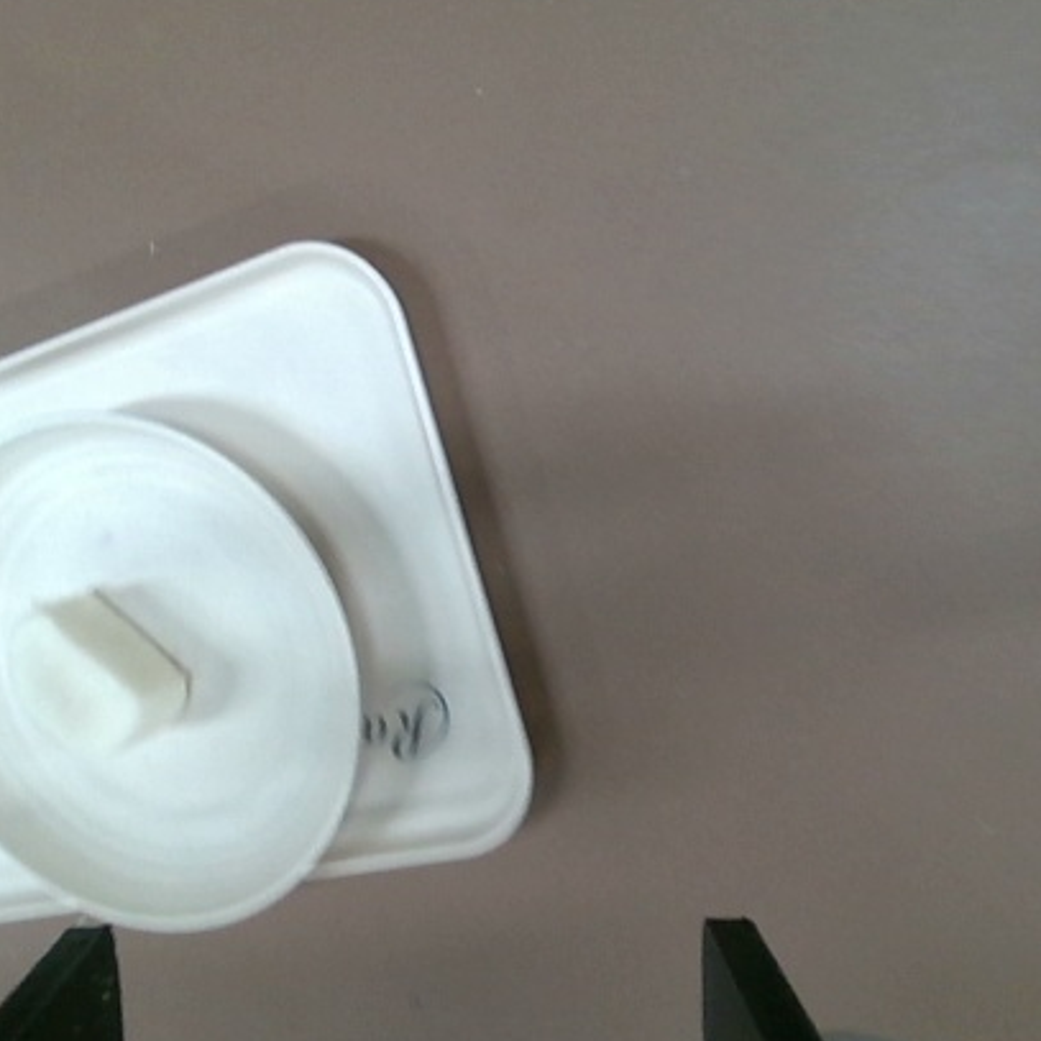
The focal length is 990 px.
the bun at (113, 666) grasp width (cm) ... 6.0
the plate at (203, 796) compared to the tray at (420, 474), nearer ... tray
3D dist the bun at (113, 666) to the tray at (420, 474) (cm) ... 13.1
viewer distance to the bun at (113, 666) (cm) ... 35.6
